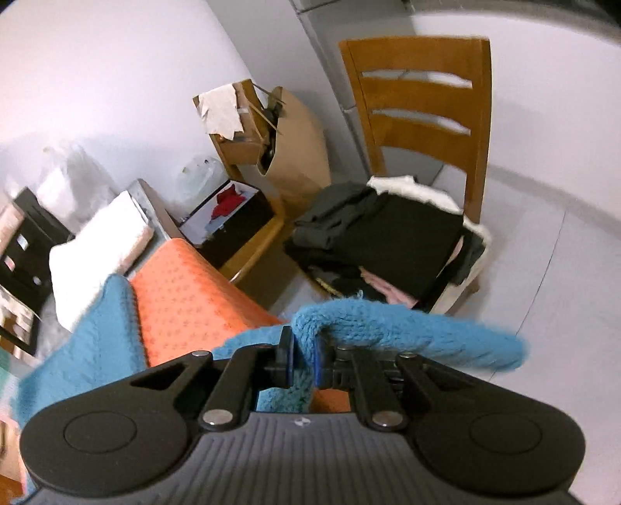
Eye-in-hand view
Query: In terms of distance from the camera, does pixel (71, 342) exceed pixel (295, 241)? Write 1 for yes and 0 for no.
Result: 0
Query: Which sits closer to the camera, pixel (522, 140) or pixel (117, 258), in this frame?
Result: Pixel (117, 258).
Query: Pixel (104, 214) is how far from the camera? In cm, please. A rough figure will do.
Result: About 55 cm.
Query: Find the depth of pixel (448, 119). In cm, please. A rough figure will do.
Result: About 53 cm.
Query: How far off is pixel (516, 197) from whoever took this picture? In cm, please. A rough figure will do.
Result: About 110 cm.
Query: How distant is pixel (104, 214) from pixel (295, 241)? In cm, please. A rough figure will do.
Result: About 49 cm.
